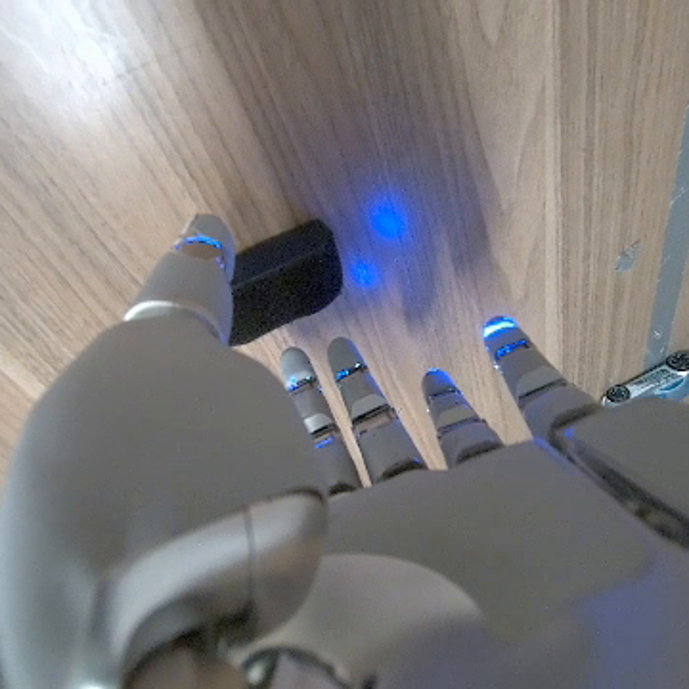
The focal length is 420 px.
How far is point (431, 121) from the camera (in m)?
0.18
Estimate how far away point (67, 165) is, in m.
0.16
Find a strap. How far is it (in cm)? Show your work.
Location: (280, 278)
Edges: (260, 241), (295, 320)
Size in the image = sqrt((295 - 260)^2 + (320 - 241)^2) = 86 px
Actual size ≈ 3.6 cm
Distance = focal length * actual size / size in the image = 420 * 3.6 / 86 = 17.6 cm
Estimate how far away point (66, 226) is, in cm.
17.6
